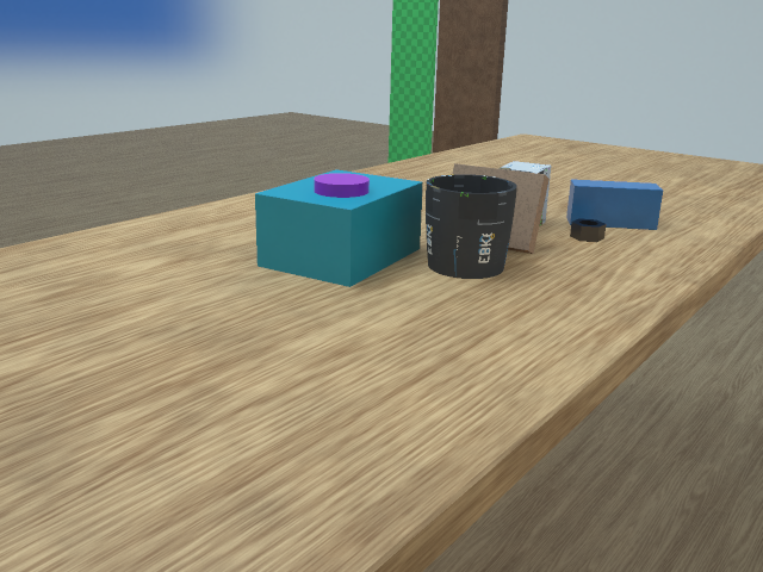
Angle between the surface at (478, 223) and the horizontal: 87°
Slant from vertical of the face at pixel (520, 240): 23°
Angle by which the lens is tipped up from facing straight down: 70°
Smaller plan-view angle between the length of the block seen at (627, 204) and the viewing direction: 84°
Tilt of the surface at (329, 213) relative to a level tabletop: 90°
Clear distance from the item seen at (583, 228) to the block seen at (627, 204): 3.2 cm
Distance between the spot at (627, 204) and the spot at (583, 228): 8.7 cm
